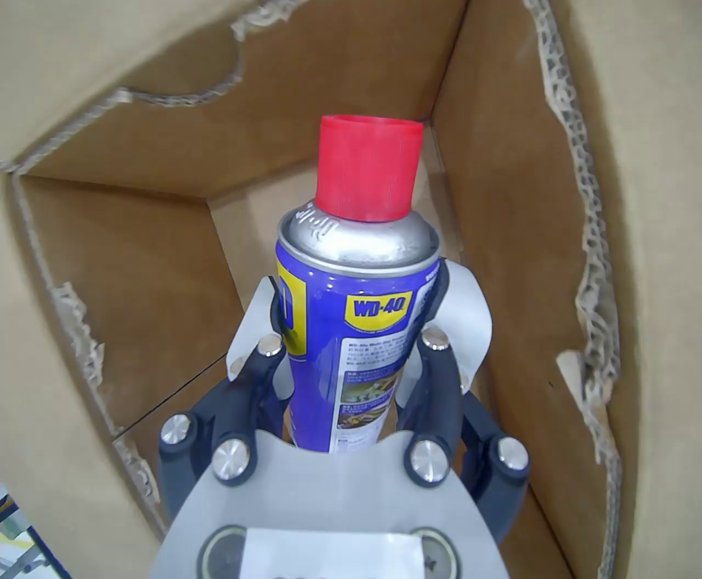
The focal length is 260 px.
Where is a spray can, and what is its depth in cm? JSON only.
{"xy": [357, 258], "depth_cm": 8.3}
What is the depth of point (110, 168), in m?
0.14
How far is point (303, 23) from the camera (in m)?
0.09
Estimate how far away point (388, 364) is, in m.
0.10
